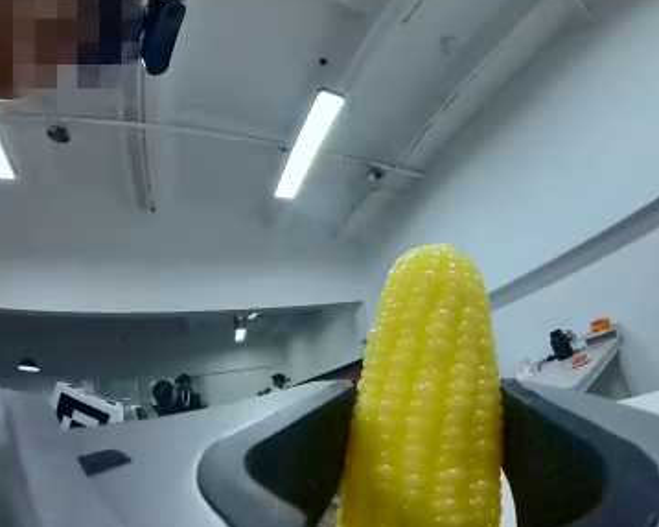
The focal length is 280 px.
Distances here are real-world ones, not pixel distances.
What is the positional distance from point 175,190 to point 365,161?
2317mm

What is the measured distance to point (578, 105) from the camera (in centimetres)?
132.2

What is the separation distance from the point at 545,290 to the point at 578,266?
352mm

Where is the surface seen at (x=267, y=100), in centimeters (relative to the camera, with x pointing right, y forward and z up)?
(-65.0, 246.5, 148.7)

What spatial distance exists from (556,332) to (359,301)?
2795 millimetres

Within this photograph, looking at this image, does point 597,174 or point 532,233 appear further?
point 532,233

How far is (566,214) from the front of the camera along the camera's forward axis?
1533mm

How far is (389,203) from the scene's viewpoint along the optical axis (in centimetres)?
362.7

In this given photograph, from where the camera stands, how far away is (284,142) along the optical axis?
2.549 metres

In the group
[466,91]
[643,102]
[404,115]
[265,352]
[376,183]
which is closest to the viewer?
[643,102]

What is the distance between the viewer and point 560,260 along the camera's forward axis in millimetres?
1655

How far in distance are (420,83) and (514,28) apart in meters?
0.980

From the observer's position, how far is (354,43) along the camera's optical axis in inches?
77.48

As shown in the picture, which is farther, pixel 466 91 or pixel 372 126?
pixel 372 126

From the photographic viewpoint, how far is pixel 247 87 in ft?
7.616

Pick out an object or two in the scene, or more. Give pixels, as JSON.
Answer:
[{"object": "yellow corn cob", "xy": [415, 472]}]

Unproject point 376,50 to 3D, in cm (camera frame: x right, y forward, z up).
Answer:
(25.1, 177.7, 160.8)

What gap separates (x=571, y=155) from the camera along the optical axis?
1440mm
